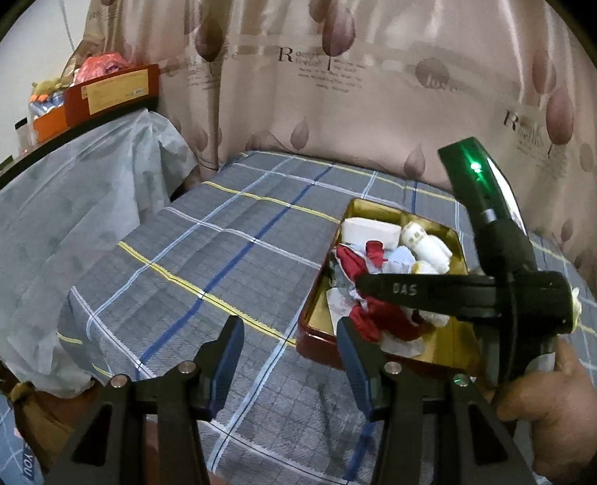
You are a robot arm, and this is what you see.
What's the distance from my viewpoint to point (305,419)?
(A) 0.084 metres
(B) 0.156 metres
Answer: B
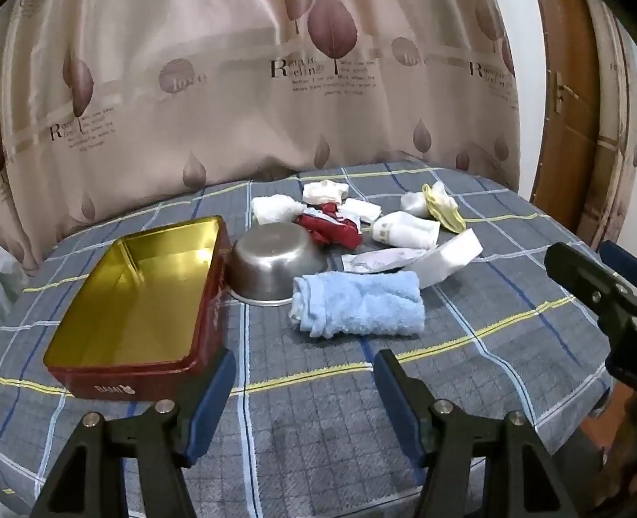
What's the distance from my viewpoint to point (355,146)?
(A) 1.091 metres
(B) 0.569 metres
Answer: B
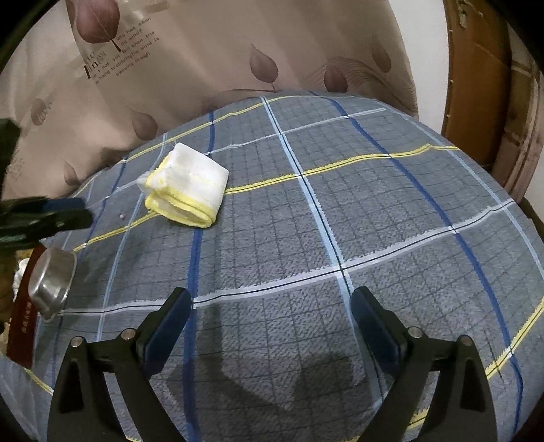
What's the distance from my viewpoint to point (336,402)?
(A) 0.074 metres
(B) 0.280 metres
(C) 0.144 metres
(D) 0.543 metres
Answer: A
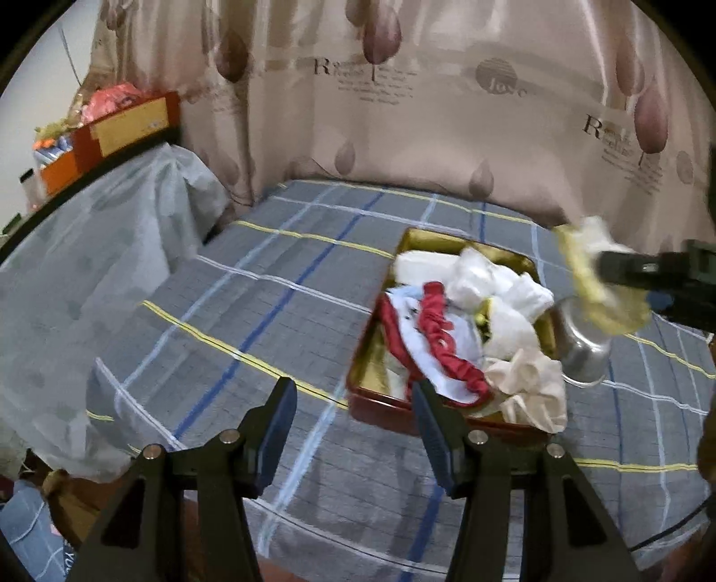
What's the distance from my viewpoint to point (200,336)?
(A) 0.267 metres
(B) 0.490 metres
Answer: A
